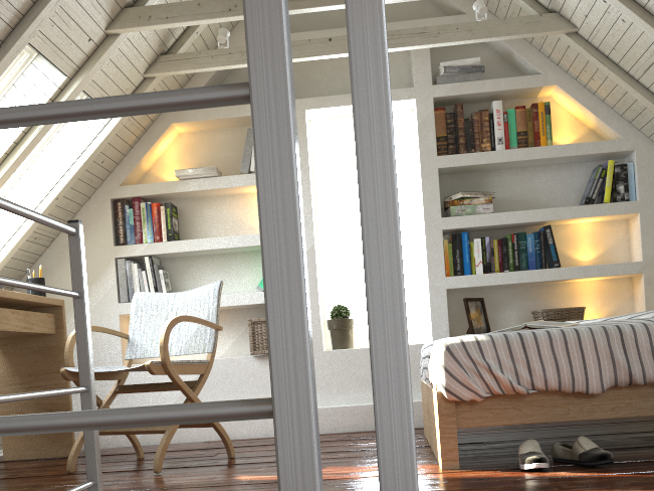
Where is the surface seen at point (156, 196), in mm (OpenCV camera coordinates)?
(-968, -270, 5069)

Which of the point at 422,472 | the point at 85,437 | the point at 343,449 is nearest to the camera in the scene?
the point at 85,437

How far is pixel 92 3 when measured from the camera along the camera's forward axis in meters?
3.72

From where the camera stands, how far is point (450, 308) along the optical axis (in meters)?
5.02

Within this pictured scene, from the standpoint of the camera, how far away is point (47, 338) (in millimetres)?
4456

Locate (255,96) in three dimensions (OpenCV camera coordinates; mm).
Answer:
(-55, -114, 706)

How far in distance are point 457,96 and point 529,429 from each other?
1.87m

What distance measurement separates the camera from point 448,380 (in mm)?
2940

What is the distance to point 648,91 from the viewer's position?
440cm

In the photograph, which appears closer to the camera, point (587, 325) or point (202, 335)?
point (587, 325)

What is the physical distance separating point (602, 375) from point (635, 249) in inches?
85.9

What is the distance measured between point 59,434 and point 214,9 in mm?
2186

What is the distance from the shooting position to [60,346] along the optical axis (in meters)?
4.45

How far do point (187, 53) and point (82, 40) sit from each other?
2.52 feet

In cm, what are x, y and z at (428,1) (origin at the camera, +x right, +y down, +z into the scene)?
(57, -135, 524)

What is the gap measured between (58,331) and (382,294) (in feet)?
13.1

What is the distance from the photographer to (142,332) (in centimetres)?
406

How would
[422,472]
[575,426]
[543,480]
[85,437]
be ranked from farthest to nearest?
1. [575,426]
2. [422,472]
3. [543,480]
4. [85,437]

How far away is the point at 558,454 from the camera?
293 cm

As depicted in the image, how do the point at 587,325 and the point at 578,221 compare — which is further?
the point at 578,221

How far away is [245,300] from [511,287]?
149 cm

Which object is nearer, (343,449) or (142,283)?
(343,449)

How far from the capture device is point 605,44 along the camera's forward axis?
435 centimetres
